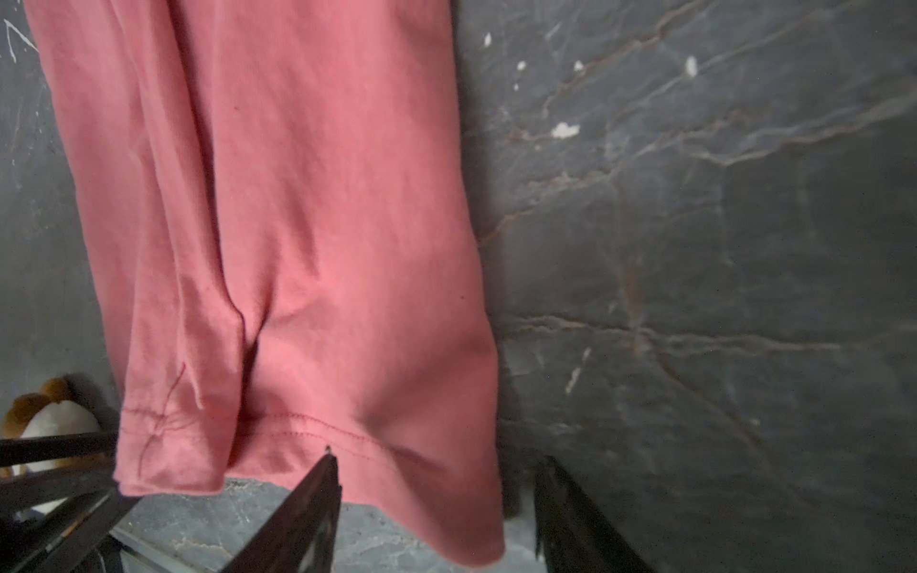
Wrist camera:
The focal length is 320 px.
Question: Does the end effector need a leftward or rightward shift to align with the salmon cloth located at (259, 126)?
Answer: left

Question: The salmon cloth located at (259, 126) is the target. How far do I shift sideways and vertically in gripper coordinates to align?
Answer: 5.4 centimeters left, 8.4 centimeters up

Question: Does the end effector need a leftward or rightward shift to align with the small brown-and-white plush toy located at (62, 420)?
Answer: left

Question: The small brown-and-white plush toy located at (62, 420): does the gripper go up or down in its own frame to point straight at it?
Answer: down

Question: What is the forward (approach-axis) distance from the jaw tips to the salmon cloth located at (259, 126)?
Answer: about 4.9 centimeters

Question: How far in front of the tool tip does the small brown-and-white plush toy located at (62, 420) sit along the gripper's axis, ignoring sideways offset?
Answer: about 9.1 centimeters

